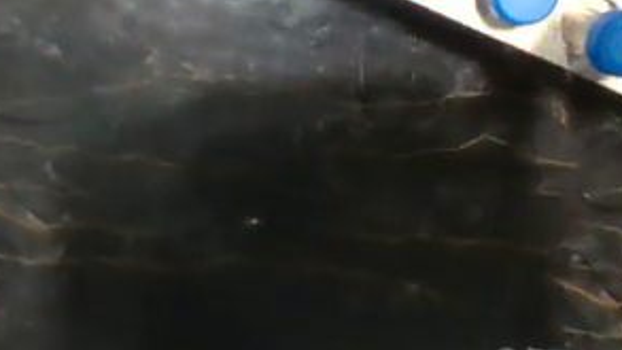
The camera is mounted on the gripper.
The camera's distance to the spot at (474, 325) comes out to 43.3 cm.
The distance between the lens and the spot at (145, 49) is 41.2 cm.
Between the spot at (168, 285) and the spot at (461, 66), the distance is 16.2 cm.
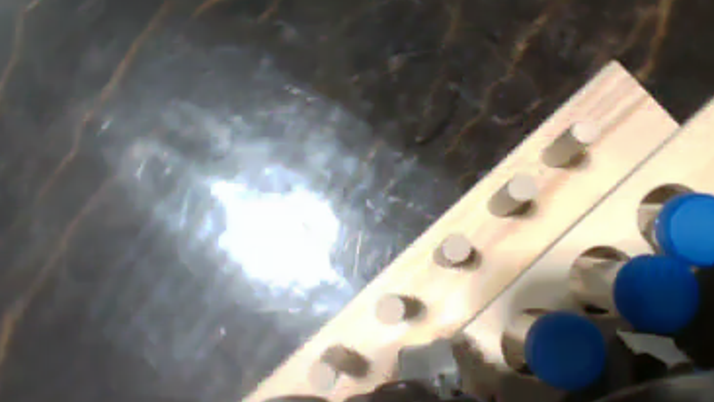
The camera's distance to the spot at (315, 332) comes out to 34.1 cm.
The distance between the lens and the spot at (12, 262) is 35.1 cm.
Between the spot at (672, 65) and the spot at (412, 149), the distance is 10.5 cm.
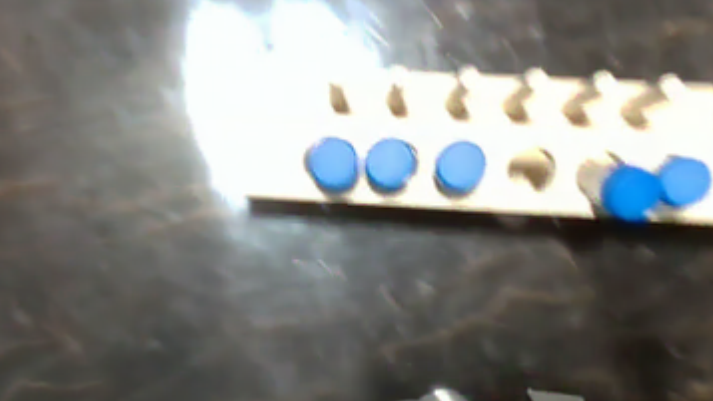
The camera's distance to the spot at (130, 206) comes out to 45.9 cm.
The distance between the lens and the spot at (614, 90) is 45.0 cm.
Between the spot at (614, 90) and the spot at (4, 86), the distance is 30.5 cm.
